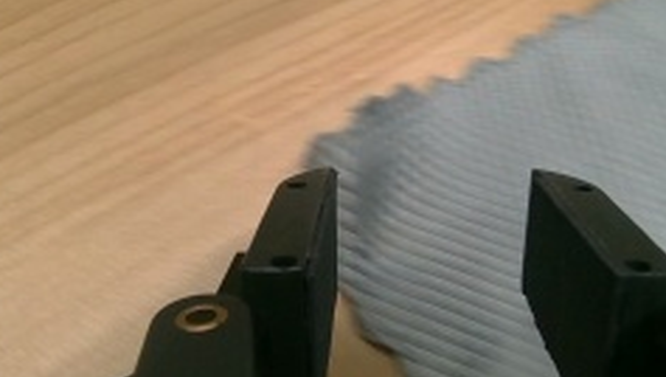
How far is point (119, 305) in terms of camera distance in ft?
0.396

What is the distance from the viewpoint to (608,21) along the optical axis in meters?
0.159

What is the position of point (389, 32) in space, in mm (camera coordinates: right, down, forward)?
(15, -40, 155)

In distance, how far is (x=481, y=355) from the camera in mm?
115

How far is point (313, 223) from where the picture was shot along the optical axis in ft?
0.273

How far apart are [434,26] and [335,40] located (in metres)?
0.026

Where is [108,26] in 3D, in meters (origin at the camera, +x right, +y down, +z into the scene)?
(-0.055, -0.040, 0.154)

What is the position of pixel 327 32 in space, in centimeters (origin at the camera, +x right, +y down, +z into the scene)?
(-0.1, -4.0, 15.5)

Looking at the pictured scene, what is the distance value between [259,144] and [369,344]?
51 mm

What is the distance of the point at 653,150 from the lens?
0.139 m

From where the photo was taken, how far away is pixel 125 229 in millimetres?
128

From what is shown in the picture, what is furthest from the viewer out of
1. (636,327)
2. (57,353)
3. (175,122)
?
(175,122)

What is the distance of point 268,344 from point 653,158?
0.108m

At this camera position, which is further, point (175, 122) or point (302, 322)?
point (175, 122)

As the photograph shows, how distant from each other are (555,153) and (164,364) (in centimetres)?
10.5

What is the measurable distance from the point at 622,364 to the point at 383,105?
0.285 feet

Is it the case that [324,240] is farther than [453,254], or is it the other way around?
[453,254]

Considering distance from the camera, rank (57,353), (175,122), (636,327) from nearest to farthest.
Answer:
(636,327) < (57,353) < (175,122)

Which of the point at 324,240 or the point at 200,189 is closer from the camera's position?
the point at 324,240

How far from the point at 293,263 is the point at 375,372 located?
49 mm

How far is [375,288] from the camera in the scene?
0.403 ft

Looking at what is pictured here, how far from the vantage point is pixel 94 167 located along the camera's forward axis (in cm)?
13.5

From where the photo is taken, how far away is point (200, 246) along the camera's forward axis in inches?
5.00
